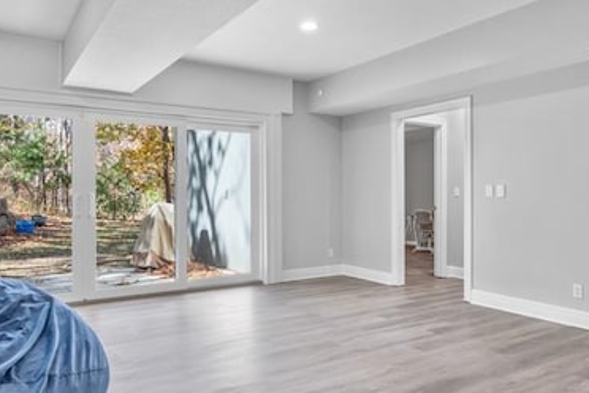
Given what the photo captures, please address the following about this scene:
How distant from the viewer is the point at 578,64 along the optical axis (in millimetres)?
4239

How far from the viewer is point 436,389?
2.80 metres

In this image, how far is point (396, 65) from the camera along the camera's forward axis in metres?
5.08

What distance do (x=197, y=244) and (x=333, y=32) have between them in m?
3.01

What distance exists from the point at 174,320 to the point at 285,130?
10.2 feet

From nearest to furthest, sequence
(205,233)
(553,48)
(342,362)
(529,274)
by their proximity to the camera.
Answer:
(342,362) < (553,48) < (529,274) < (205,233)

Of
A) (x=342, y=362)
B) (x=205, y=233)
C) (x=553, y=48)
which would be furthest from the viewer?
(x=205, y=233)

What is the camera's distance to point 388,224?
6128 mm

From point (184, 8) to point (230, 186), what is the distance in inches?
133

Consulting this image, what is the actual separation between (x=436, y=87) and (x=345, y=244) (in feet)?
8.73

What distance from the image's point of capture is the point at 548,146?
4464 millimetres

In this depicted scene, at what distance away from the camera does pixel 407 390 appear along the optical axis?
276cm

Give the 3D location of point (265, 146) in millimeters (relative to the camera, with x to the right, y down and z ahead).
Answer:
(-412, -661, 6032)

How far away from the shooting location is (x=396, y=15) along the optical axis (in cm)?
395

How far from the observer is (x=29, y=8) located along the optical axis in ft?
11.9

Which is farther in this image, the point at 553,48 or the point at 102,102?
the point at 102,102

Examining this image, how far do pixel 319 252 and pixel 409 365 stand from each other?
11.3ft

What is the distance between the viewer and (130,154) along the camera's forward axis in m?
5.10

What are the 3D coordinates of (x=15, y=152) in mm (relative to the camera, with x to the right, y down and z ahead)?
(-2839, -442, 4392)

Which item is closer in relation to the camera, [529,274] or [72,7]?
[72,7]

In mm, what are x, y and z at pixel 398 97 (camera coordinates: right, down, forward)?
(1192, -1164, 5492)

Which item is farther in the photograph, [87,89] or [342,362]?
[87,89]

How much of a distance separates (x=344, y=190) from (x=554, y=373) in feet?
13.1
